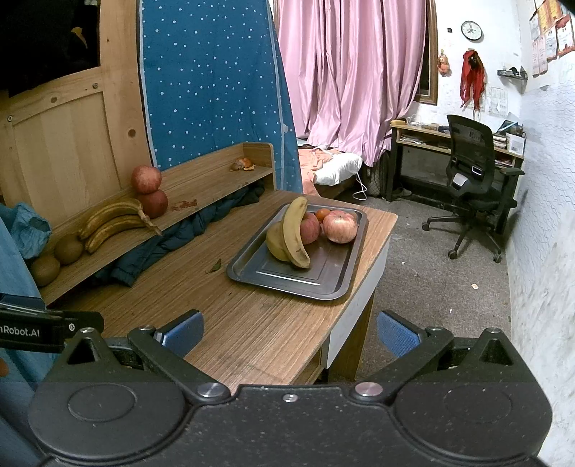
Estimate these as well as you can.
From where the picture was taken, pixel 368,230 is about 552 mm away.
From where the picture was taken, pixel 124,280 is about 418 mm away.
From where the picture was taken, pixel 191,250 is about 527 mm away.
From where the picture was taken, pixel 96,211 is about 419 mm away.
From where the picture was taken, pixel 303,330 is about 351 mm away.
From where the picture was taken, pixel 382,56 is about 1800 mm away.
